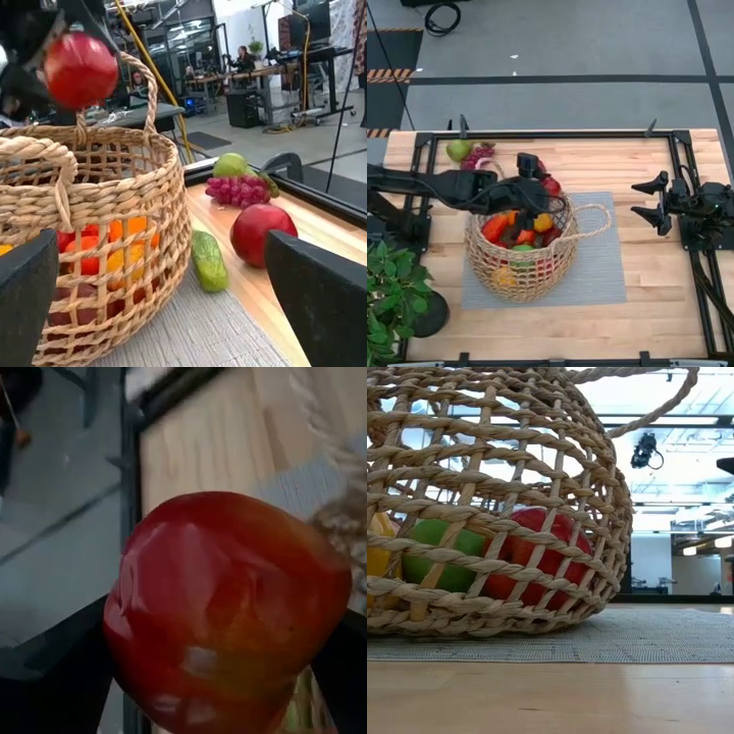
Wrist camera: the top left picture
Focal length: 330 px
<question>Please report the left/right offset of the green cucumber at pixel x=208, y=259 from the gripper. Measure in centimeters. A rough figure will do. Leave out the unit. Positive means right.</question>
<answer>+8</answer>
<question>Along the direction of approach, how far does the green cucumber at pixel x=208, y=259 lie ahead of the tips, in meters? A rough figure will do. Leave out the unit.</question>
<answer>0.25</answer>
